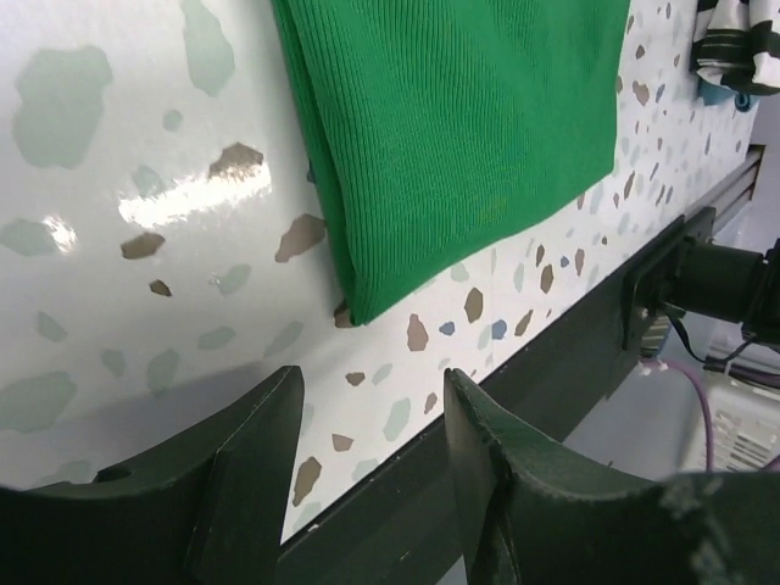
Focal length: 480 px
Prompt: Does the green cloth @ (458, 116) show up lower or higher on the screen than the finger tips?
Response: Higher

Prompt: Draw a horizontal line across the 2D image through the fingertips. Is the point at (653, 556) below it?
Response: Yes

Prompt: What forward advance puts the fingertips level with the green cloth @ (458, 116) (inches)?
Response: 2.5 inches

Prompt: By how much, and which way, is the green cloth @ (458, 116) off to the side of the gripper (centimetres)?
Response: Right: 2.8 centimetres

